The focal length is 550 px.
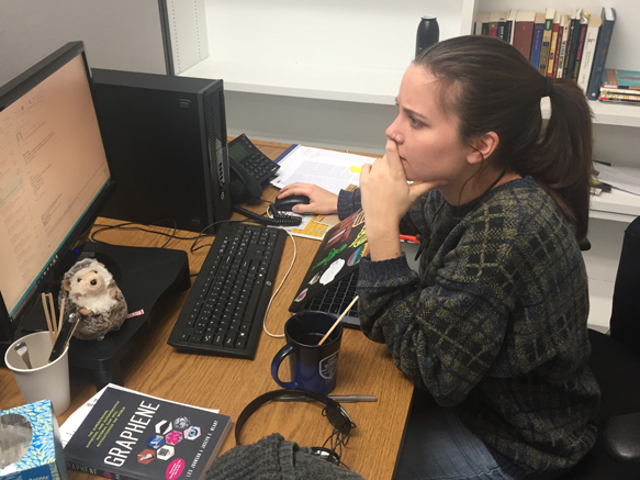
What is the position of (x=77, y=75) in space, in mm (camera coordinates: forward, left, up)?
(991, 440, 298)

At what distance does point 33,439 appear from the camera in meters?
0.64

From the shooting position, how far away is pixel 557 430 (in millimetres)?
963

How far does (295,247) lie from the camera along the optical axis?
4.21ft

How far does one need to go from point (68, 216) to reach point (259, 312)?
0.39m

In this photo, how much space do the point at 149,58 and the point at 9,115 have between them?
1.23 m

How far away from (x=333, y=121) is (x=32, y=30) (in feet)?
3.99

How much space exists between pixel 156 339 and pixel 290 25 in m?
1.54

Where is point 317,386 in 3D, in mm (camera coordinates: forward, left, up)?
(869, 4, -229)

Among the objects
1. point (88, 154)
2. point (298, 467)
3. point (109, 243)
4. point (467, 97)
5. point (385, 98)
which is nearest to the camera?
point (298, 467)

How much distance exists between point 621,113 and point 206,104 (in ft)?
4.19

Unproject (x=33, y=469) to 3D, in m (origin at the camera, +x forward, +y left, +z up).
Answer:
(0.61, 0.32, -0.26)

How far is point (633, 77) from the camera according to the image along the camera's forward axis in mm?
1809

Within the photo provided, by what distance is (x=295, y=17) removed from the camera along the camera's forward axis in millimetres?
2121

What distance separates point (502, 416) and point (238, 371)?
47cm

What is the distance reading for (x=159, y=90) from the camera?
1195 millimetres

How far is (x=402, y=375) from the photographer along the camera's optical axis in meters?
0.93

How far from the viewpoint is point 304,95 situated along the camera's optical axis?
77.2 inches

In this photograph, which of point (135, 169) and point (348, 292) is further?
point (135, 169)

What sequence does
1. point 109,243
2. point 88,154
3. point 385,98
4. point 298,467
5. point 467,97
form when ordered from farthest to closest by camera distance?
point 385,98 → point 109,243 → point 88,154 → point 467,97 → point 298,467

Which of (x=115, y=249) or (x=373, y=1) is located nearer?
(x=115, y=249)

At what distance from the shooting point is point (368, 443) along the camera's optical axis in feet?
2.65

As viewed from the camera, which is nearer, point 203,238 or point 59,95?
point 59,95
